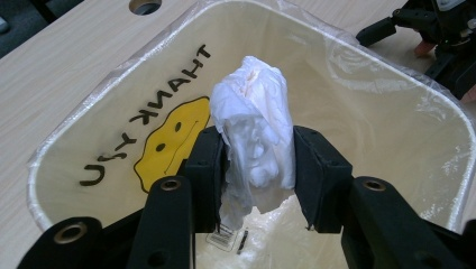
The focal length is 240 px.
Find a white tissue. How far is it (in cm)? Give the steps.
Position in the image: (248, 98)
Endpoints: (226, 144), (292, 138)
Size in pixels = √((292 - 226)² + (144 - 138)²) = 66 px
True size ≈ 2.6 cm
Depth = focal length · true size / size in pixels = 240 · 2.6 / 66 = 9.5 cm
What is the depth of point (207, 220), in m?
0.08
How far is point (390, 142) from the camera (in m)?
0.15
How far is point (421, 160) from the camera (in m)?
0.13
